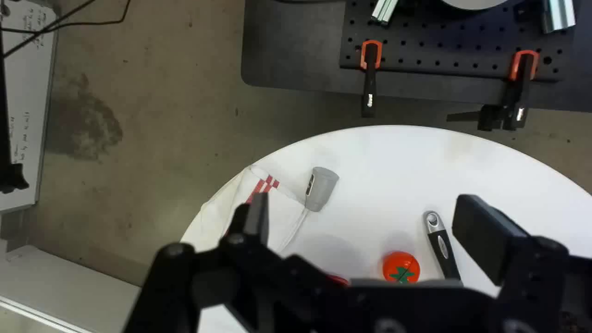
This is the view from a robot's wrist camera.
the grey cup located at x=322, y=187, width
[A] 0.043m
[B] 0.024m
A

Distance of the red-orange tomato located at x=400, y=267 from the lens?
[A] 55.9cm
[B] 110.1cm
A

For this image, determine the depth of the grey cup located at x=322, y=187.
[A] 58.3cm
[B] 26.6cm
A

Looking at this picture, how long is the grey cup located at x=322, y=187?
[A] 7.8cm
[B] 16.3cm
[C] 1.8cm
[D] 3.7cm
A

